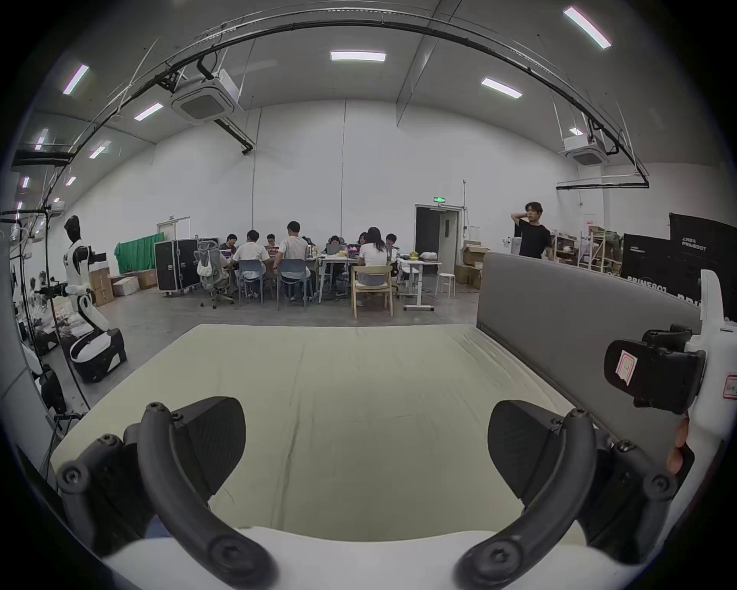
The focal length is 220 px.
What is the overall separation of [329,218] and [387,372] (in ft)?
18.471

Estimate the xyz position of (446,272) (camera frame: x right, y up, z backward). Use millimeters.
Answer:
(2630, 813, -7077)

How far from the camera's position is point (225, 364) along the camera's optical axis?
0.865m

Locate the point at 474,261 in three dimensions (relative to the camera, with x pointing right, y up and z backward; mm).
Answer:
(3039, 989, -5773)

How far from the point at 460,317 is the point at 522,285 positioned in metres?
2.290

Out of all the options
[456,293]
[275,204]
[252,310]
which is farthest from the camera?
[275,204]

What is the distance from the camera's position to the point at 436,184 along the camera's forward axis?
5.849m

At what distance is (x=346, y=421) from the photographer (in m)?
0.618

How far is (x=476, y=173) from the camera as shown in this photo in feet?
19.183

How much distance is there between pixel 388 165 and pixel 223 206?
511.5 cm

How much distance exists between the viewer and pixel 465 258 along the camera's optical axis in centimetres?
599.6

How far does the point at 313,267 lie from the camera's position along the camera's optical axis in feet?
11.989

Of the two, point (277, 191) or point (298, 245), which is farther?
point (277, 191)

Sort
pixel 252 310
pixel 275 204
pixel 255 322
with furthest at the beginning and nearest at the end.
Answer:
pixel 275 204 > pixel 252 310 > pixel 255 322

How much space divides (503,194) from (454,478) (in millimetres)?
8247

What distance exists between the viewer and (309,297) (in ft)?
12.379

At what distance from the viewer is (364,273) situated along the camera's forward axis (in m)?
2.919

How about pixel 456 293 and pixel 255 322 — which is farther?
pixel 456 293

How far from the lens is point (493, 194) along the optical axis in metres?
6.077

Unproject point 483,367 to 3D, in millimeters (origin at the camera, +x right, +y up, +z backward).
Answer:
(537, -334, -906)

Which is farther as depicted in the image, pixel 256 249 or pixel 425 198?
pixel 425 198

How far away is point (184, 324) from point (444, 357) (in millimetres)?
3388

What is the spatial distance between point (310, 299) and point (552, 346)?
3.588 metres
